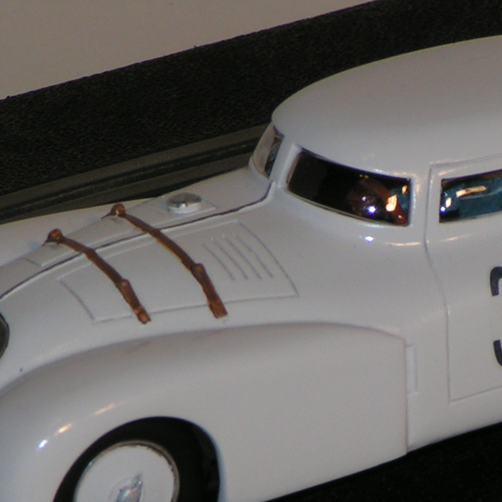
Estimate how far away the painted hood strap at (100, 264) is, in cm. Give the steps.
Endpoints: (49, 232), (150, 319)
Actual size ≈ 1.5 cm
Size in the image = √((150 - 49)² + (319 - 232)²) = 133 px
Focal length ≈ 7680 px
Distance = focal length · actual size / size in the image = 7680 · 1.5 / 133 = 86.6 cm
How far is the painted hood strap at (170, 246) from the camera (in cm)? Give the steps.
Endpoints: (116, 204), (227, 314)
Actual size ≈ 1.8 cm
Size in the image = √((227 - 116)² + (314 - 204)²) = 156 px
Distance = focal length · actual size / size in the image = 7680 · 1.8 / 156 = 88.6 cm
